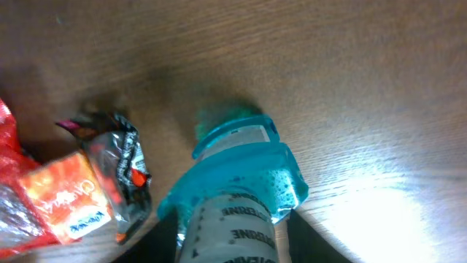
The packet seen at column 103, row 131 is at a depth of 21.7 cm.
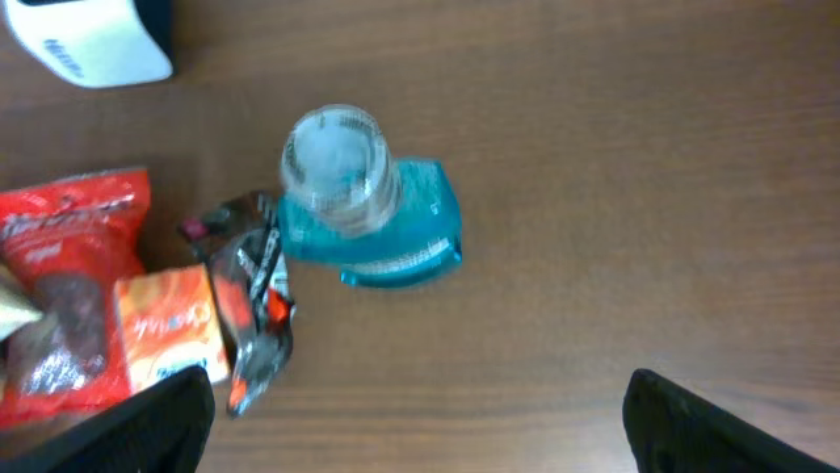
The packet seen at column 71, row 218 is at a depth of 28.8 cm.
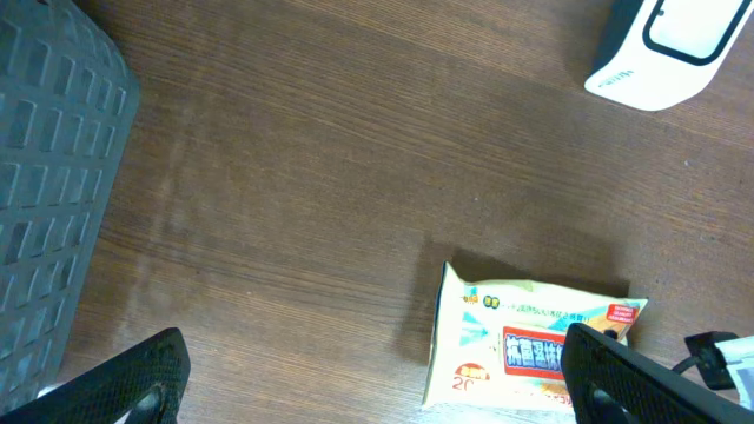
The packet is at a depth of 36.6 cm.
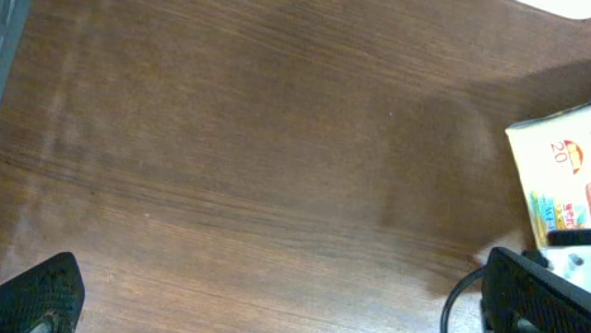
The packet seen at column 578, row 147 is at a depth of 34.3 cm.
